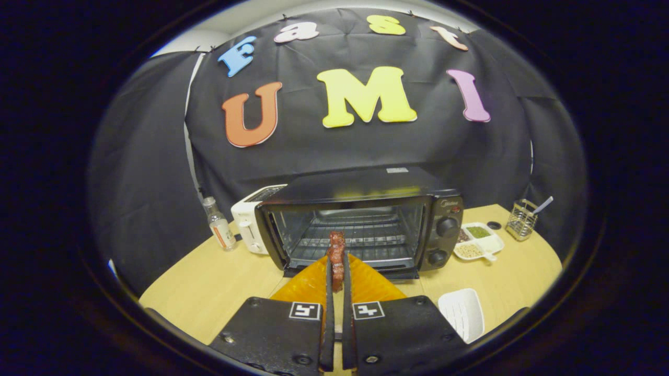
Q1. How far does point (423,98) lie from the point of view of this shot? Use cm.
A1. 49.5cm

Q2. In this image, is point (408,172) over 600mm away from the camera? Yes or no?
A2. No

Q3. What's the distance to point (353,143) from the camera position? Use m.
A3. 0.585m

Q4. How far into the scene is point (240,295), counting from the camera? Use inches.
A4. 9.1in

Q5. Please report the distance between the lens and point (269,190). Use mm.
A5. 500mm

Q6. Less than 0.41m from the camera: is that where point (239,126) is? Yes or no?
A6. No

